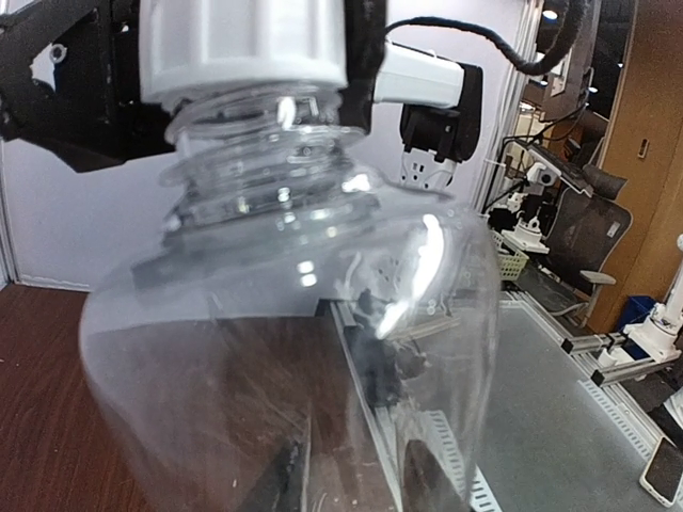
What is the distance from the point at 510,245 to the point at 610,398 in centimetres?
59.6

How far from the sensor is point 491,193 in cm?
71.0

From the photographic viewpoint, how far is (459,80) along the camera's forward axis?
0.357 m

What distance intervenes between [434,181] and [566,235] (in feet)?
6.512

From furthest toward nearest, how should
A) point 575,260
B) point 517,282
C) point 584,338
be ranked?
point 575,260 → point 517,282 → point 584,338

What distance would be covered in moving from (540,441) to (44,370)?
75.6cm

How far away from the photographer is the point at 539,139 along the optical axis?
0.656 m

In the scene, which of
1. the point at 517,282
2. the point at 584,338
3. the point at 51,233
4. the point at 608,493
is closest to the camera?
the point at 608,493

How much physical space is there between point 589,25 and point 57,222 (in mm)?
1042

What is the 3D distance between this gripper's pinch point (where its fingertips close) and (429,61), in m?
0.346

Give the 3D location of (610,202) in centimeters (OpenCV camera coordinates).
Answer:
(149.1, -37.3, 166.7)

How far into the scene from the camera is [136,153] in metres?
0.107

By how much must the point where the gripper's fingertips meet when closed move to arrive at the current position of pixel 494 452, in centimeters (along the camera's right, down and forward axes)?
(20.2, 20.9, 34.0)

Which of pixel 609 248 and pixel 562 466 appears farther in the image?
pixel 609 248

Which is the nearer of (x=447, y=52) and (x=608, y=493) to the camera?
(x=608, y=493)

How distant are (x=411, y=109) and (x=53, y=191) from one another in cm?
65.7

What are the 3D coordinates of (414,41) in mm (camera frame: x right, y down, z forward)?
(115, -406, 552)

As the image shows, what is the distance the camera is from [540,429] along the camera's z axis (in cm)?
48.1

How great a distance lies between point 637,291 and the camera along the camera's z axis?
203.9 cm

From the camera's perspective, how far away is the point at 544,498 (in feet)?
1.188

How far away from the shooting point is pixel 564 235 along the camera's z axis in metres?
1.994

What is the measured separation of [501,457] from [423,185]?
0.390 metres

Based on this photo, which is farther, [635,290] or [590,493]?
[635,290]

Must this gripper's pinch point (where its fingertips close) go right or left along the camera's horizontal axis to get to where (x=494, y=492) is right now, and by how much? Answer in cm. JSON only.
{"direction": "right", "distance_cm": 18.2}

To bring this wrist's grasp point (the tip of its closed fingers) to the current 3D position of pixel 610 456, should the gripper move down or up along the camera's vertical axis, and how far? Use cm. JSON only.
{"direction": "down", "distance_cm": 25.8}

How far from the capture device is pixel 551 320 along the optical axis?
81.4 centimetres

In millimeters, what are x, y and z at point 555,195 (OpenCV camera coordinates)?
(1388, -484, 2137)
